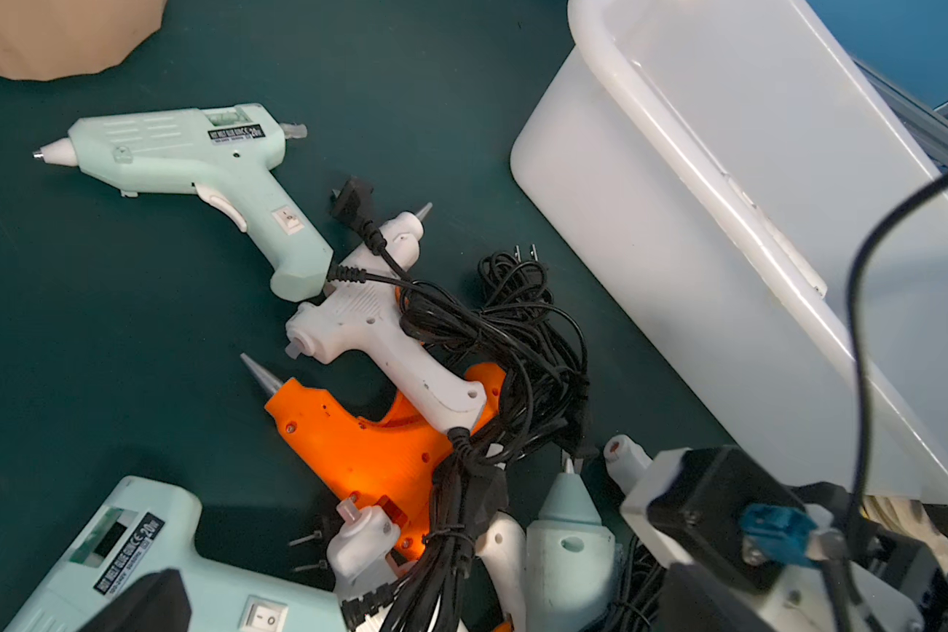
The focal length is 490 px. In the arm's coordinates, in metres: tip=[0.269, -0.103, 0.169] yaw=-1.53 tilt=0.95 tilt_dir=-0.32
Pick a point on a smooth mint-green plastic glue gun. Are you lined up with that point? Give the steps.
Smooth mint-green plastic glue gun: at (222, 597)
Spot straight below the gripper: (279, 542)
Offset right in the image ~ -0.026 m
Offset up in the image ~ -0.014 m
Image right, in the arm's axes = (cos(yaw), sin(yaw)) = (cos(-1.53), sin(-1.53)) = (0.041, -0.999)
Image up, in the arm's axes = (-sin(yaw), cos(yaw)) = (0.999, 0.041)
Move = offset right * image right + offset up * image up = -0.026 * (0.041, -0.999) + (-0.014) * (0.999, 0.041) = (-0.015, 0.025) m
New position = tip + move = (0.269, -0.103) + (-0.015, 0.025) = (0.254, -0.078) m
Length of the move = sqrt((-0.015)**2 + 0.025**2) = 0.029 m
Lined up (within 0.02 m)? 0.029 >= 0.02, so no
